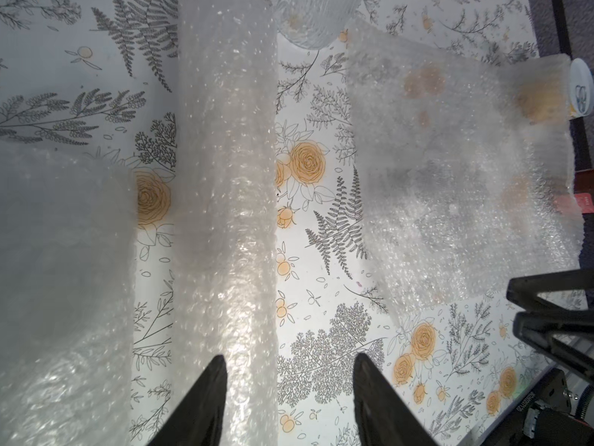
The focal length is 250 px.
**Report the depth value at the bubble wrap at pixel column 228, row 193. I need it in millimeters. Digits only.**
151

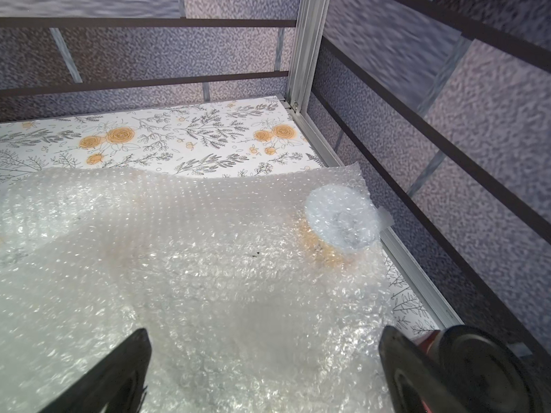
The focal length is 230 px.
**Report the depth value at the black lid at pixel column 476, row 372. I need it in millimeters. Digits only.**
143

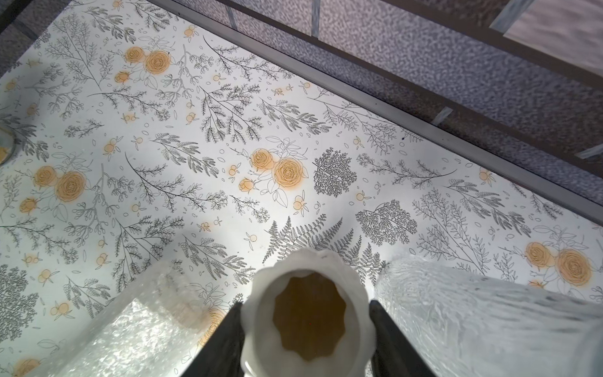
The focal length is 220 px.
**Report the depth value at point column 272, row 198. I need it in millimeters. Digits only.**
286

